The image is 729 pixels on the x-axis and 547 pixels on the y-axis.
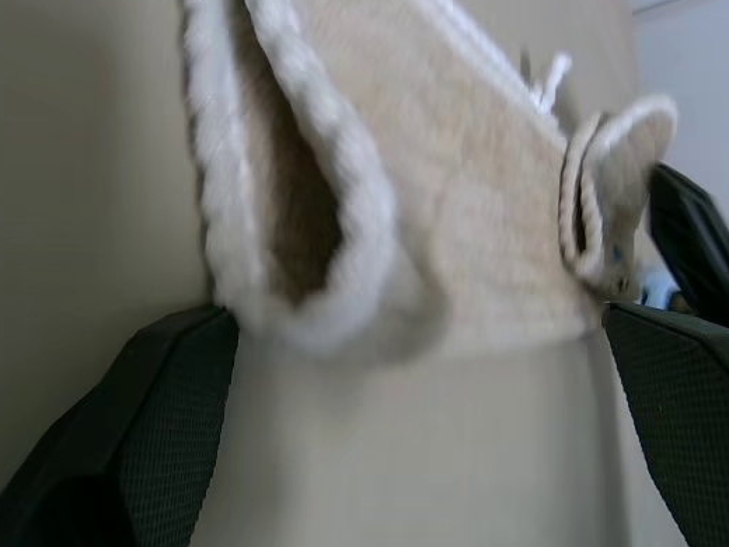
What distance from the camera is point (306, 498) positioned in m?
0.11

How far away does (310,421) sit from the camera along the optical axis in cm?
11.3

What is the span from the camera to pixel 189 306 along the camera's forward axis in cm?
9.1

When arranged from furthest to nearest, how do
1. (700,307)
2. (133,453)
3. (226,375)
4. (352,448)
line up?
(700,307) → (352,448) → (226,375) → (133,453)

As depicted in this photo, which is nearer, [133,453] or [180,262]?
[133,453]

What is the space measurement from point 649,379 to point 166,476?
0.241 feet

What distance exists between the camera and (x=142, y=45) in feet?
0.30

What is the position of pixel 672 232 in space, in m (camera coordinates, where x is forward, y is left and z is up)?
(0.238, -0.133, 0.018)

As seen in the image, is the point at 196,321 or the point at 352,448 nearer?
the point at 196,321

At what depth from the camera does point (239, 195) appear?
92 millimetres

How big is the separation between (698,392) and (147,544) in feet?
0.24

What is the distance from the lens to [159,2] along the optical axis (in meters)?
0.09

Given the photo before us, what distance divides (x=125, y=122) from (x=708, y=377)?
0.302 ft

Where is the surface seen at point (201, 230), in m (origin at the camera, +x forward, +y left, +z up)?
(0.094, 0.028, 0.007)

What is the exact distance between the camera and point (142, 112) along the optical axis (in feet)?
0.29

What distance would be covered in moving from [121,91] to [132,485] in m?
0.06

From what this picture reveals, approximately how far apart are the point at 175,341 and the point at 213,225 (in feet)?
0.09

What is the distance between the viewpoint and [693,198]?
22.9 centimetres

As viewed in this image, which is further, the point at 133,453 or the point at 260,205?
the point at 260,205

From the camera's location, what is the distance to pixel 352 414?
124 mm

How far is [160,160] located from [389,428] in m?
0.08

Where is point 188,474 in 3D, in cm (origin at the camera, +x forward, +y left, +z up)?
(7.5, 2.4, -2.8)

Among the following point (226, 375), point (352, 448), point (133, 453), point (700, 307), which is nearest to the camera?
point (133, 453)
